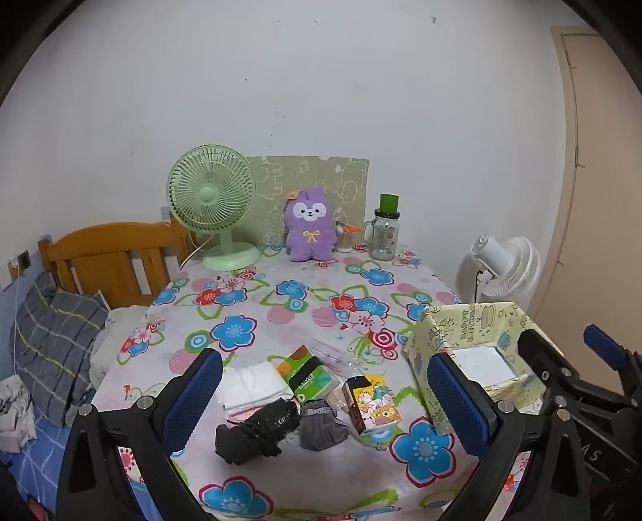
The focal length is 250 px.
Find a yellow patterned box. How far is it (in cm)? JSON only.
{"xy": [456, 326], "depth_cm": 33.2}
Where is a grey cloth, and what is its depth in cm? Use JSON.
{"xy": [322, 431], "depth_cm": 22.7}
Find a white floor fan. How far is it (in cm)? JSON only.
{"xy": [513, 265], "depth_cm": 68.2}
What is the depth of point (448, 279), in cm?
92.8
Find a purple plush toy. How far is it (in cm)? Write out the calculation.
Position in the image: (308, 214)
Endpoints: (287, 226), (334, 223)
Span in the image = √((334 − 287)² + (226 − 223)²) = 47 px
Real span ≈ 13.0 cm
Distance from the camera = focal length × real span / span in the image = 250 × 13.0 / 47 = 69.1 cm
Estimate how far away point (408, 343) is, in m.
0.353
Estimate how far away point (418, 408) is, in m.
0.279
